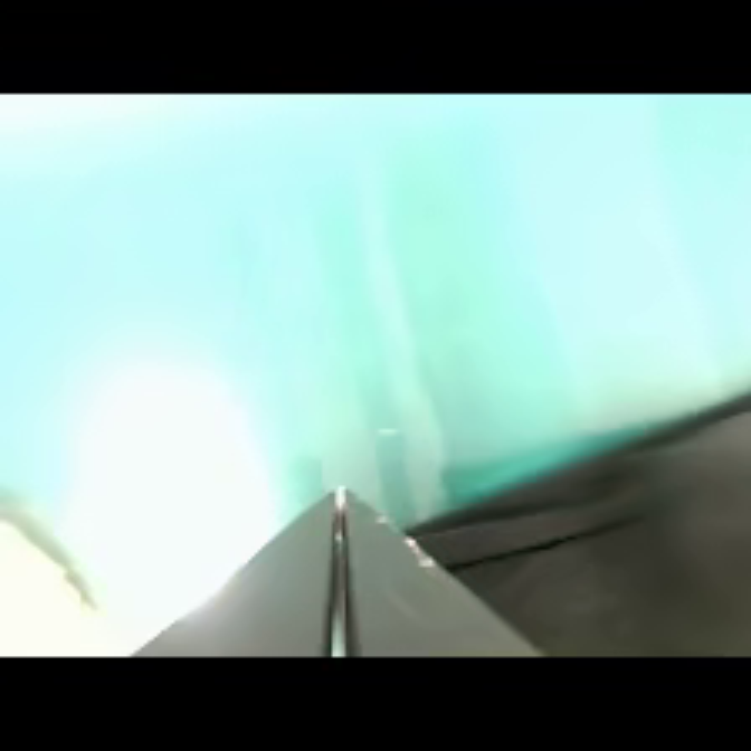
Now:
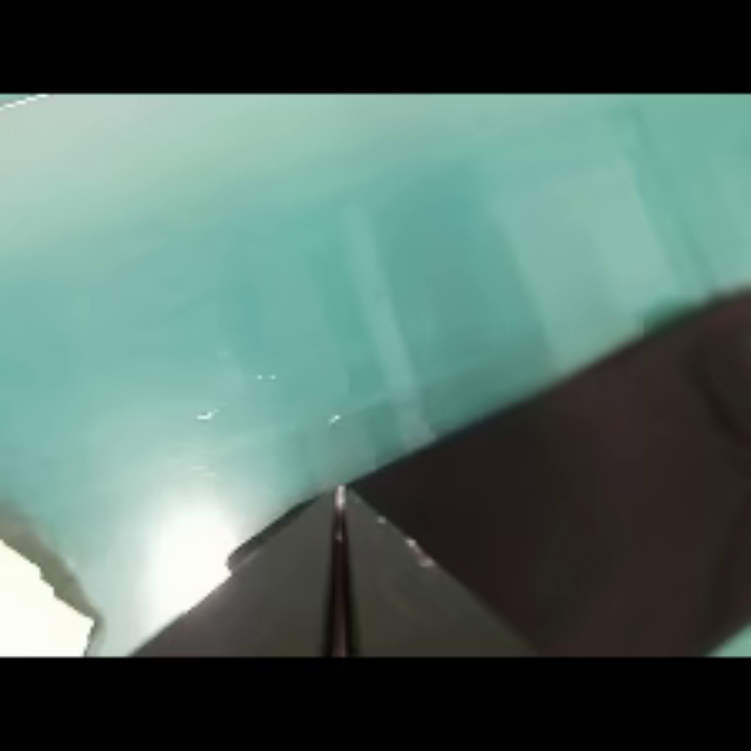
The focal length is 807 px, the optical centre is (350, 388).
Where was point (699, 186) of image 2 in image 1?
out of view
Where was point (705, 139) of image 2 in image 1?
out of view
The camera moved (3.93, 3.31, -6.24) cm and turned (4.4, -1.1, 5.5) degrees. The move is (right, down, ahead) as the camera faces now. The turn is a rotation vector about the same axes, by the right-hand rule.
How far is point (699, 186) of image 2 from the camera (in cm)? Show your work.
In image 1: out of view, so can't triangulate
Depth ≈ 52.5 cm
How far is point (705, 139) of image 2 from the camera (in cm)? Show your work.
In image 1: out of view, so can't triangulate
Depth ≈ 53.4 cm
